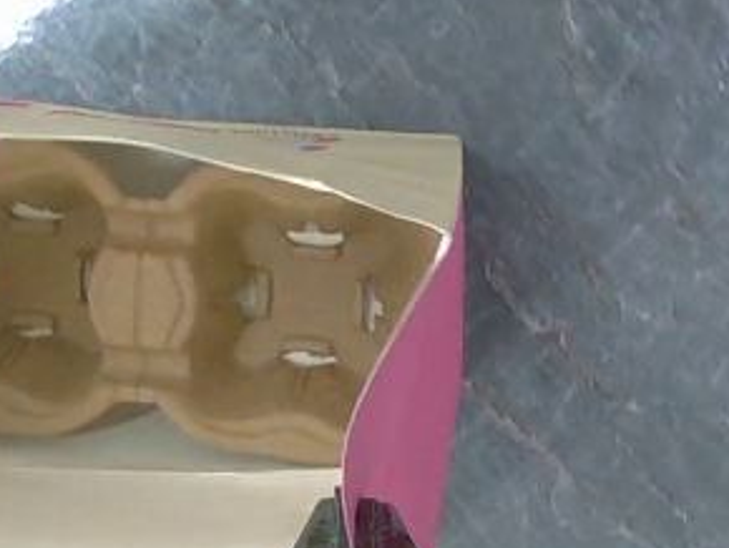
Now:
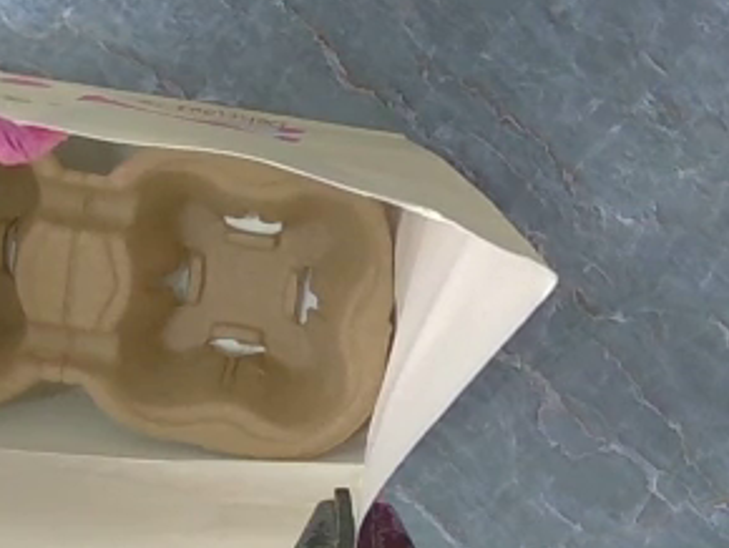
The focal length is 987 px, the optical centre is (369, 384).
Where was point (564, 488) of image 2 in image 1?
out of view
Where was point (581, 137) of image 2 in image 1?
[606, 234]
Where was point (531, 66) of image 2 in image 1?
[563, 166]
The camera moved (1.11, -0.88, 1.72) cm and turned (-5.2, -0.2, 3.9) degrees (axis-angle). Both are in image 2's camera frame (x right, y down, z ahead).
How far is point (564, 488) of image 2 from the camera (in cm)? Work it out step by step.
Match in image 1: out of view, so can't triangulate
Estimated depth ≈ 41.0 cm
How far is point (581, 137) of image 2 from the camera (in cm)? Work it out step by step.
Match in image 1: (606, 234)
Lens distortion: small
Corrected for the turn = (606, 234) rotated by (5.2, 0.2, -3.9) degrees = (600, 124)
Disparity in x = 600 - 581 = 19 px
Pixels from centre = 600 - 369 = 231 px
Depth = (focal length · move right - pixels from centre · move ahead) / disparity = (987 · 1.11 - 231 · 1.72) / 19 = (1095.57 - 397.32) / 19 = 698.25 / 19 = 36.8 cm
